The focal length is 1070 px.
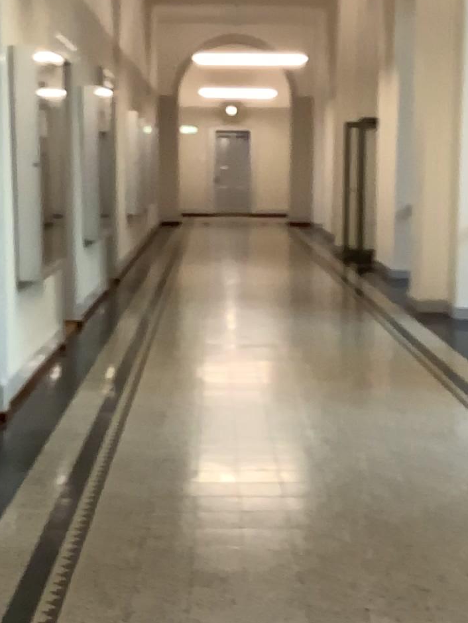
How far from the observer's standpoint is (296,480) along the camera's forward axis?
16.2 ft

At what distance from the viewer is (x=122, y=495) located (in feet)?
15.5

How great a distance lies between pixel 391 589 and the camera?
374cm

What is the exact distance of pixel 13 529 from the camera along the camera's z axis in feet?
14.1
